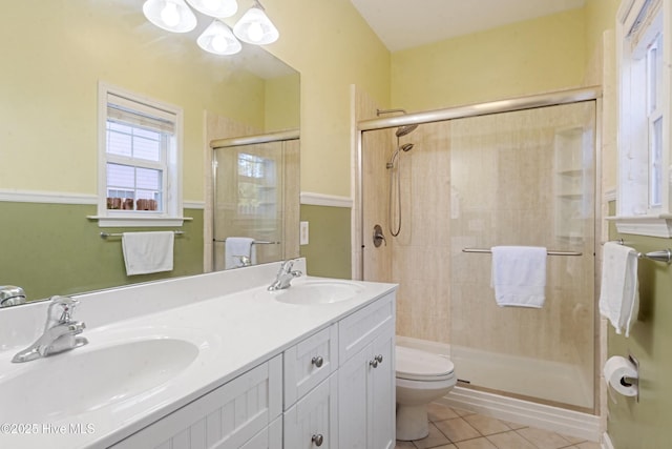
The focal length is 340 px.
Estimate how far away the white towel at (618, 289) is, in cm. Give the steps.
Endpoints: (622, 244), (617, 333)
Actual size ≈ 31.2 cm
Size in the image = √((622 - 617)² + (333 - 244)²) = 89 px
Distance from the camera = focal length × actual size / size in the image = 340 × 31.2 / 89 = 119.2 cm
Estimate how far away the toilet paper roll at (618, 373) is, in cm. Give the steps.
Endpoints: (622, 356), (623, 395)
Actual size ≈ 14.7 cm
Size in the image = √((623 - 622)² + (395 - 356)²) = 39 px
Distance from the camera = focal length × actual size / size in the image = 340 × 14.7 / 39 = 128.2 cm
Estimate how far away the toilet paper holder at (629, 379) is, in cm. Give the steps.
Endpoints: (635, 359), (636, 402)
Actual size ≈ 15.9 cm
Size in the image = √((636 - 635)² + (402 - 359)²) = 43 px
Distance from the camera = focal length × actual size / size in the image = 340 × 15.9 / 43 = 125.7 cm
